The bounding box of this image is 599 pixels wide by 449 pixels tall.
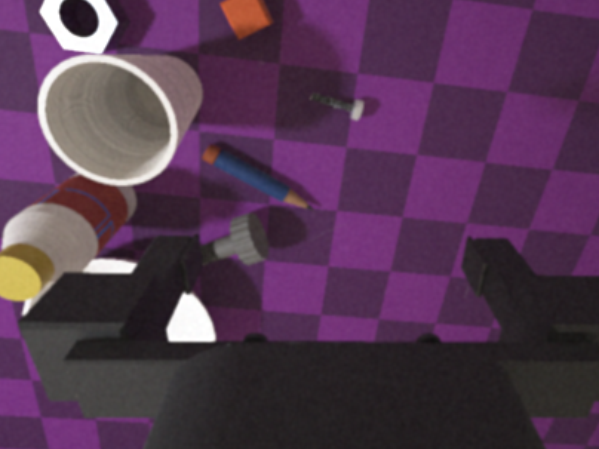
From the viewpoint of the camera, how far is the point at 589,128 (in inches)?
10.98

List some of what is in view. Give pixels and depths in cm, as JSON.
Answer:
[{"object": "cup", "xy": [119, 113], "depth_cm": 25.5}, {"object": "bottle", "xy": [58, 236], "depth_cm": 24.5}, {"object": "nut", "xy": [70, 24], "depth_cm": 24.8}, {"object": "block", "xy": [246, 12], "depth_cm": 23.0}, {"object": "bolt", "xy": [341, 104], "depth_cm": 26.9}, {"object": "marker", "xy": [252, 177], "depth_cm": 29.5}]

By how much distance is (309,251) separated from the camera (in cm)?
34.2

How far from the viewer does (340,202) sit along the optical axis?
0.317 meters

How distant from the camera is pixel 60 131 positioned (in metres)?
0.209

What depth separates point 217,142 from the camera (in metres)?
0.296

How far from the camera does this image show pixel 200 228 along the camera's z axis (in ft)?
1.096

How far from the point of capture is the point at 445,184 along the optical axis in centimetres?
30.6

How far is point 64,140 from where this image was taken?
211mm
